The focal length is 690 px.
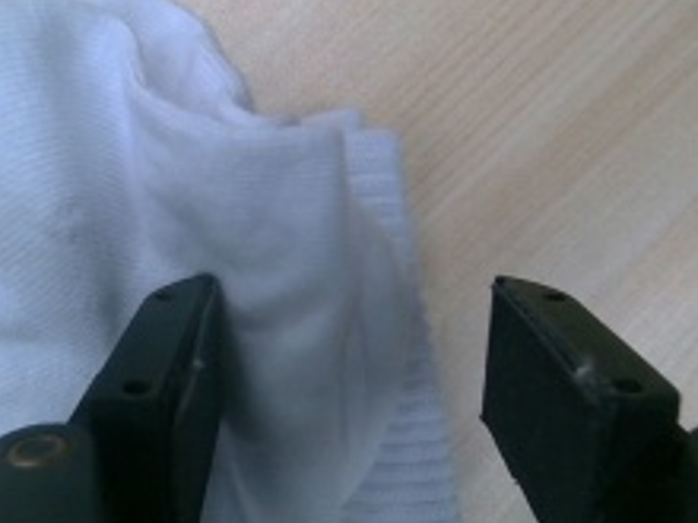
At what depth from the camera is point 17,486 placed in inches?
2.32

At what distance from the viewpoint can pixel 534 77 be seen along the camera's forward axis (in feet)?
0.451

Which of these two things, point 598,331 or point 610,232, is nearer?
point 598,331

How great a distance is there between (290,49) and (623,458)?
0.090 meters

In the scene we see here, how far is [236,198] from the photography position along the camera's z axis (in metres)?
0.094

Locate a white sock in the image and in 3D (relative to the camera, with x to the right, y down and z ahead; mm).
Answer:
(90, 290), at (-38, 4, 97)

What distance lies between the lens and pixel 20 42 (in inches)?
3.68

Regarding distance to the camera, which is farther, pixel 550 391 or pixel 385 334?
pixel 385 334

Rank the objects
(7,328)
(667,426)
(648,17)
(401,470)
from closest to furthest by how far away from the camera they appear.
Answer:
(667,426) → (7,328) → (401,470) → (648,17)

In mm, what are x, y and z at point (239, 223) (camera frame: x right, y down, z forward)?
(-15, -5, 95)

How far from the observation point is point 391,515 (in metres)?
0.123

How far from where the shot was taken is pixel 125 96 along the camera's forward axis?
9.8 cm

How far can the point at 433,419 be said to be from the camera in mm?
120

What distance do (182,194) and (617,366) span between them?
60 millimetres

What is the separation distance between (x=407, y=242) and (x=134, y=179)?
0.165ft

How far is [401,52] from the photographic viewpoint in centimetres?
13.2

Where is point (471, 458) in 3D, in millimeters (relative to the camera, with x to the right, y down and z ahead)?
(23, 37, 130)
